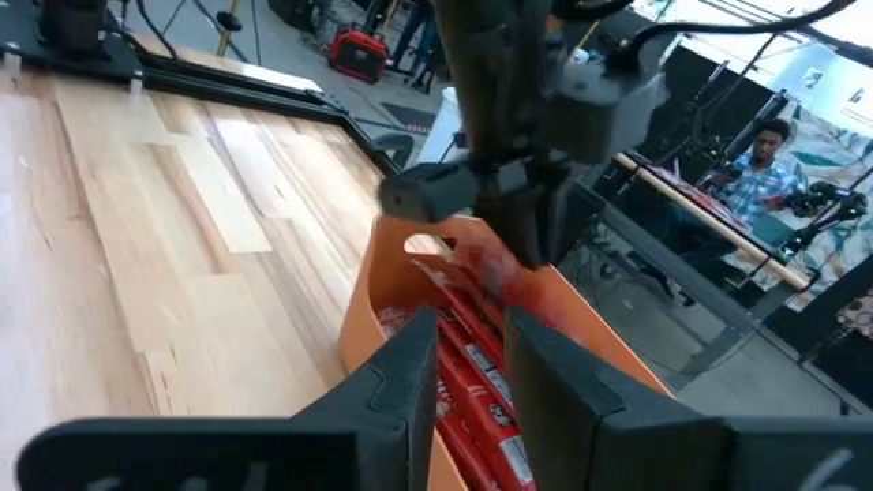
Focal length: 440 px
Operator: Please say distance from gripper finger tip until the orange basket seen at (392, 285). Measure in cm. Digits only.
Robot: 26.9
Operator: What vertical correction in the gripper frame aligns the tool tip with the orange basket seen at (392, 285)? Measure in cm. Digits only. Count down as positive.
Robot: 10.6
